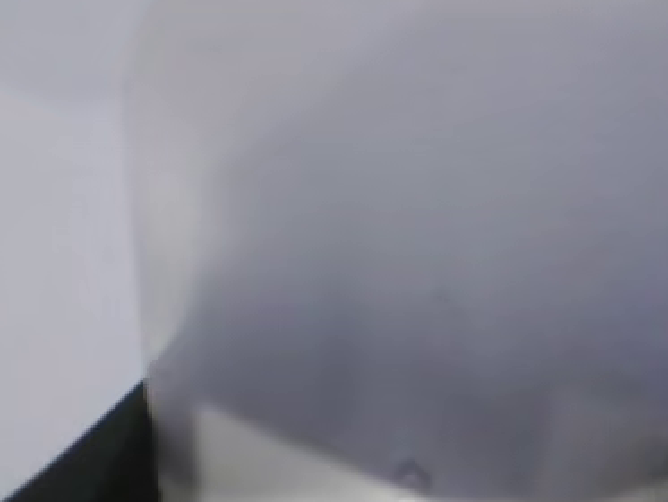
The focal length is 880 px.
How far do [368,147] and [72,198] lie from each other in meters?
0.202

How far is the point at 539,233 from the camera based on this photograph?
0.298 feet

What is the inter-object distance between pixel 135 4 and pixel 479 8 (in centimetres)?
19.7

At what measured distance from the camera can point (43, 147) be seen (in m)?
0.272

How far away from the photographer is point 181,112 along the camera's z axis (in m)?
0.090

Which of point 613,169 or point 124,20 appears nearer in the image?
point 613,169

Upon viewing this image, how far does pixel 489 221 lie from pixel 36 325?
221 millimetres

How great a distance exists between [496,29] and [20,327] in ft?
0.757

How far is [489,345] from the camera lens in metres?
0.094

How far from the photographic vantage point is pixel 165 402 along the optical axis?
0.341 ft

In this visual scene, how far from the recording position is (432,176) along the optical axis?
9.0 centimetres

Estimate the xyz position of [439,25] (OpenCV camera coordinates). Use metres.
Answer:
(0.010, -0.022, 0.087)

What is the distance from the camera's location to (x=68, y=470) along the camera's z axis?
94 millimetres

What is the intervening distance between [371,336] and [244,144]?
0.024 m

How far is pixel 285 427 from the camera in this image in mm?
99

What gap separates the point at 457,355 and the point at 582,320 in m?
0.014

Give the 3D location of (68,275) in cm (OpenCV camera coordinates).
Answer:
(-8.0, 0.7, 27.9)

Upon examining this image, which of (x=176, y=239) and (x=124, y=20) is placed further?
(x=124, y=20)

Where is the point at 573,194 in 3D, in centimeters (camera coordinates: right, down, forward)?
(2.5, -0.6, 9.0)

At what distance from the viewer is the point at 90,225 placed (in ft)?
0.905
